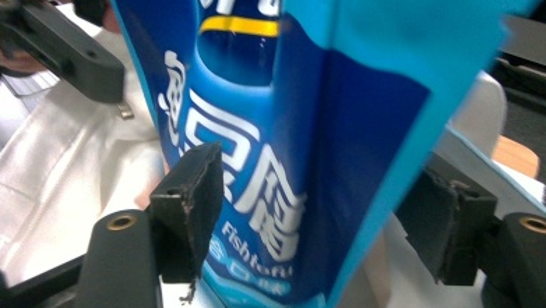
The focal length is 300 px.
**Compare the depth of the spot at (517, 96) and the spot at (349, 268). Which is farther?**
The spot at (517, 96).

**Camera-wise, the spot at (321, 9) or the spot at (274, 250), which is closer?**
The spot at (321, 9).

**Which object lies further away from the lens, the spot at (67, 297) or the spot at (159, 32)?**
The spot at (159, 32).

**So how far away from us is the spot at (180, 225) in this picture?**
About 6.8cm.

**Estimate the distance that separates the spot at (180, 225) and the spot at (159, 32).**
About 10.5cm.

